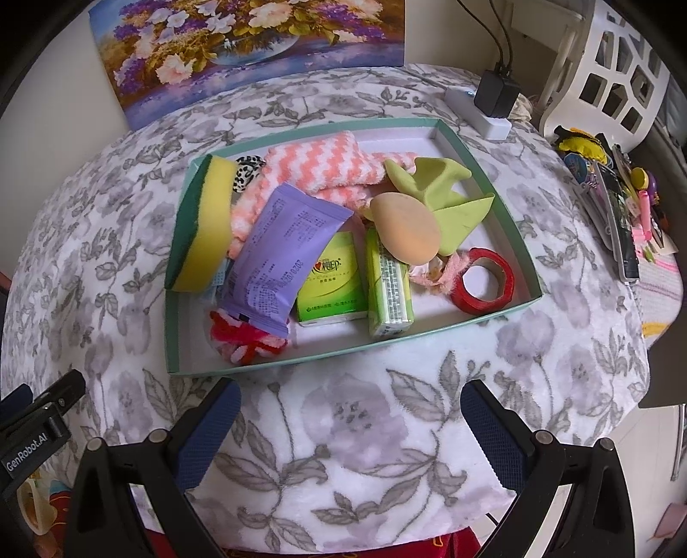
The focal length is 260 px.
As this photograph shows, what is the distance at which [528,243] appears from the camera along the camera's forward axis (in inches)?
8.61

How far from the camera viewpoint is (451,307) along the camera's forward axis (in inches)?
7.71

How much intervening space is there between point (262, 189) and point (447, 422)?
21.3 centimetres

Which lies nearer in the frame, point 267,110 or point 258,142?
point 258,142

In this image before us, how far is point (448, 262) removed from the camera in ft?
0.589

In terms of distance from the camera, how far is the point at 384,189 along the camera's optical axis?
232mm

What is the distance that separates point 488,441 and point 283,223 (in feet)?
0.518

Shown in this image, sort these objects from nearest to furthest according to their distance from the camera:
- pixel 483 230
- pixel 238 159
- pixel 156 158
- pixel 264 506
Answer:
pixel 264 506, pixel 238 159, pixel 483 230, pixel 156 158

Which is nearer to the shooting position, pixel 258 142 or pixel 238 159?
pixel 238 159

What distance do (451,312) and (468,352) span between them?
0.034m

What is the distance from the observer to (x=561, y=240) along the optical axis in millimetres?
221

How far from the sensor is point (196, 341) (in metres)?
0.190

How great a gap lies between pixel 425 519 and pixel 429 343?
0.139m

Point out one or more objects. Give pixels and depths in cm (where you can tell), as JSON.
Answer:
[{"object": "pink striped cloth", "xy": [317, 165], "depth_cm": 17.1}, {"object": "white power strip", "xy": [477, 112], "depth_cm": 26.5}, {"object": "lime green cloth", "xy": [442, 189], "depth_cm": 19.1}, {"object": "tray", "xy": [485, 317], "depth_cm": 16.4}, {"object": "purple packet", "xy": [287, 253], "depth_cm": 15.1}, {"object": "red ring", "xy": [487, 279]}]

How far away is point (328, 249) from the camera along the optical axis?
0.614ft

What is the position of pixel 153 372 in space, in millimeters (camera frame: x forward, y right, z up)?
(182, -173, -62)

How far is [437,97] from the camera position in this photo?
31.2cm

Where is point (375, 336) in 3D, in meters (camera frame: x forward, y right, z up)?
(0.172, 0.018, -0.022)
